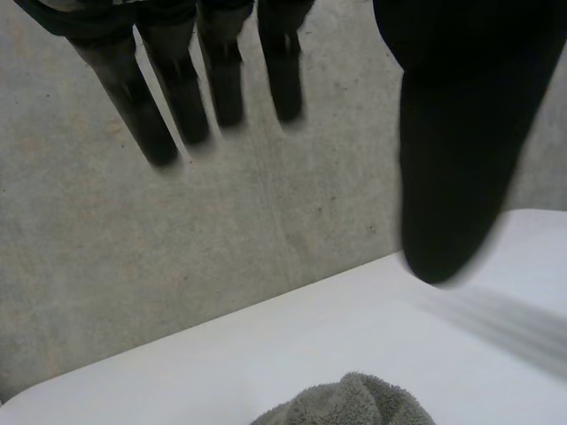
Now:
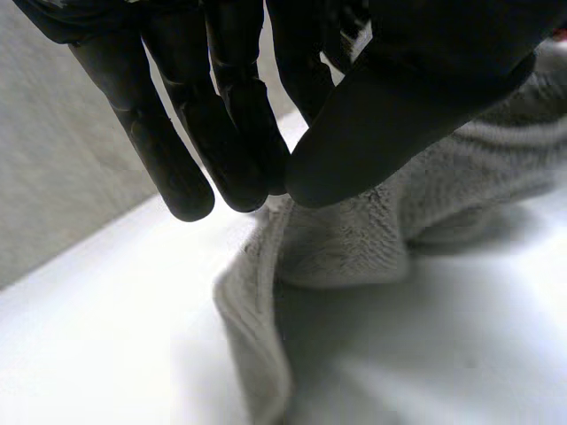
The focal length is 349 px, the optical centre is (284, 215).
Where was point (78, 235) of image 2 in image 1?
[250, 299]
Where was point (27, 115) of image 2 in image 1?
[248, 191]
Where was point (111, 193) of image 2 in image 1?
[286, 268]
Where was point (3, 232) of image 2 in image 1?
[200, 281]
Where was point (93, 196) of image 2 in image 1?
[272, 267]
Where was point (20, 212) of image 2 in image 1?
[216, 268]
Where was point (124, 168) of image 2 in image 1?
[303, 249]
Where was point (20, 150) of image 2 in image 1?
[234, 217]
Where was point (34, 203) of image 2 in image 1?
[228, 262]
